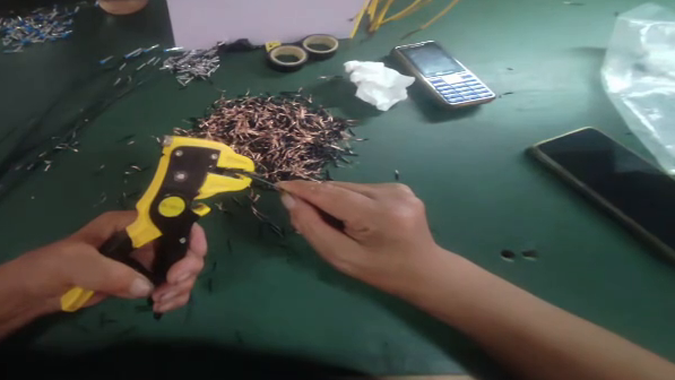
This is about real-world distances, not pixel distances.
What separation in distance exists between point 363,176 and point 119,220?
251 millimetres

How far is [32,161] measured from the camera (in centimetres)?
30.8

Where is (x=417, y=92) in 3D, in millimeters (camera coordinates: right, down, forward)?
(86, -146, 454)

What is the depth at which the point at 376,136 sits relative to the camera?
0.43 m

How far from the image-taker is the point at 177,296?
0.24 m

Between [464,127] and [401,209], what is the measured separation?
0.876ft

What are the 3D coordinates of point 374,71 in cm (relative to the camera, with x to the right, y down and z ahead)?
(4.3, -17.8, 43.7)

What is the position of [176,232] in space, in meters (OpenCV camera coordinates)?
(-0.104, 0.041, 0.234)

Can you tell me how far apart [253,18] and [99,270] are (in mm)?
403

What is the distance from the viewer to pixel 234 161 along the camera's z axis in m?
0.24

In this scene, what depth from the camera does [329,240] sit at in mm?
254

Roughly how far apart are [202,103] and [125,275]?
277 mm

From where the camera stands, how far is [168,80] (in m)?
0.39

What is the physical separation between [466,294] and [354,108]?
0.26m

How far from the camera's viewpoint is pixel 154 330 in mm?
293

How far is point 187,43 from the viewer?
403 mm

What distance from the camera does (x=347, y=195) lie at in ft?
0.81
